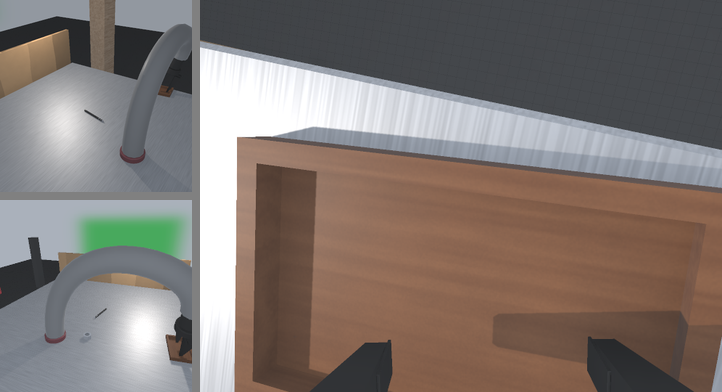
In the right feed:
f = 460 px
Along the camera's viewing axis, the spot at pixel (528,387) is 0.13 m out.
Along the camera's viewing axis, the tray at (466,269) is 0.13 m out.
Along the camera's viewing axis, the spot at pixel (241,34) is 1.17 m out.
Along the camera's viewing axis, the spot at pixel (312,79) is 0.14 m out.
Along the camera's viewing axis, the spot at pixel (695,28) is 0.87 m out.
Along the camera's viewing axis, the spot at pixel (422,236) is 0.14 m out.
